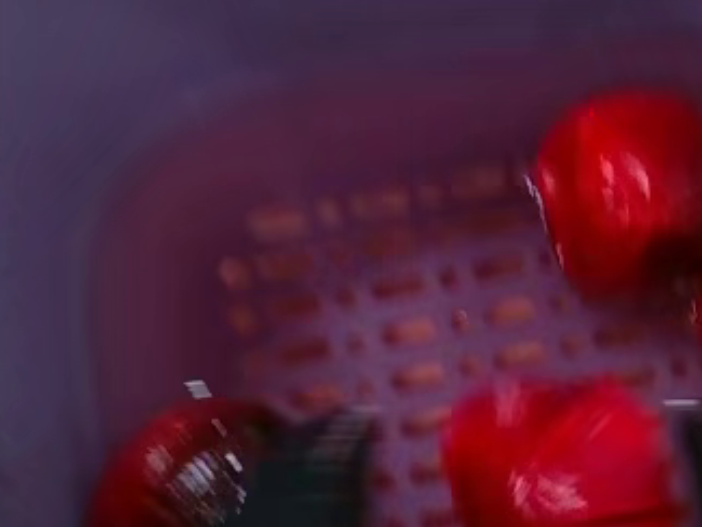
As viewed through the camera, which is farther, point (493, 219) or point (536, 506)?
point (493, 219)

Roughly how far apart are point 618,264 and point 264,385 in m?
0.060

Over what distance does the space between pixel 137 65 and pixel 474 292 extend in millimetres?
62

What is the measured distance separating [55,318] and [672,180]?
9.5 cm

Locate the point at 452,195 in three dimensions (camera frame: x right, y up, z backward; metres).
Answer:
(0.017, 0.011, -0.147)

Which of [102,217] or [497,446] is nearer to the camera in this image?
[497,446]

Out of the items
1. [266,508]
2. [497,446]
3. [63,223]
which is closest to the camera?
[266,508]

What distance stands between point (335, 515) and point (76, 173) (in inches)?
3.26

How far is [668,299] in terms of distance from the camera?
138 mm

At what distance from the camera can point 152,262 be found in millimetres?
145

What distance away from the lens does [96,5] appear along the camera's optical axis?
0.118m

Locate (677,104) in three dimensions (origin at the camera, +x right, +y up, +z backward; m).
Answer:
(0.051, 0.025, -0.132)

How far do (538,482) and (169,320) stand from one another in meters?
0.073

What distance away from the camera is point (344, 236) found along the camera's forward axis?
14.6 cm

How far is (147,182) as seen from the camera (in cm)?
14.7

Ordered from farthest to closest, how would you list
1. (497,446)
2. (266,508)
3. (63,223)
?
(63,223) > (497,446) > (266,508)

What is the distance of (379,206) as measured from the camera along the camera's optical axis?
0.482 ft

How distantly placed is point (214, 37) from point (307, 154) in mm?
25

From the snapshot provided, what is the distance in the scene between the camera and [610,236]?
0.131m

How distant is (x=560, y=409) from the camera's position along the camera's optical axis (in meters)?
0.098

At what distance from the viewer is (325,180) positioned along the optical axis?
0.484ft

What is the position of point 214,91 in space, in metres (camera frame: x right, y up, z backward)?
(-0.021, 0.027, -0.144)

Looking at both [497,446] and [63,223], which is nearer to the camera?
[497,446]
